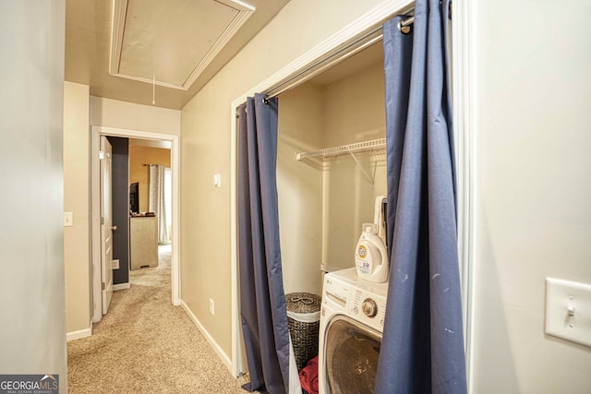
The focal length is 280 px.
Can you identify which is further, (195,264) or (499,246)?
(195,264)

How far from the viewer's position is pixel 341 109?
7.91 feet

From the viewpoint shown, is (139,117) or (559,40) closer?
(559,40)

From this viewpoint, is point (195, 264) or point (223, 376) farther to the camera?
point (195, 264)

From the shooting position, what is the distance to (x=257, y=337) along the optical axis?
6.02 feet

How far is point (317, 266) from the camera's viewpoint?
2.49 m

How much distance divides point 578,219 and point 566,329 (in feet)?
0.82

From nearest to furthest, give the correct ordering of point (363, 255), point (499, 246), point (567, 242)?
point (567, 242)
point (499, 246)
point (363, 255)

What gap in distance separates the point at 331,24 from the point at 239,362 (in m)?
2.20

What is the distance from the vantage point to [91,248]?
281 cm

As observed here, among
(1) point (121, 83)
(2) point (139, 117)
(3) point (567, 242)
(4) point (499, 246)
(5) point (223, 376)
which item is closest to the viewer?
(3) point (567, 242)

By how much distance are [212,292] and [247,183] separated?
117 cm

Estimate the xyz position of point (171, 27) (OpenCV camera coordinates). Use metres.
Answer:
(-0.76, -1.03, 1.69)

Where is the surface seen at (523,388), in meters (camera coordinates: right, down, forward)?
(0.57, 0.48, 0.69)

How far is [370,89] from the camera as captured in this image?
85.2 inches

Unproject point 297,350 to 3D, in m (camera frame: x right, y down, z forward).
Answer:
(0.02, 1.03, 1.85)

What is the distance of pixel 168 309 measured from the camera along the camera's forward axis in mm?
3240

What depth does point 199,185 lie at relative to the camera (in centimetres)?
273

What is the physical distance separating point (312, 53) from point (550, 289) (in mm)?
1244

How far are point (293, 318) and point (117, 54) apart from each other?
88.8 inches

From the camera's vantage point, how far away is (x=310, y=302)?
6.71 feet

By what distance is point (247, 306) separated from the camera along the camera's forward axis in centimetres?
183

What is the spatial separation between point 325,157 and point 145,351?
2.27 m
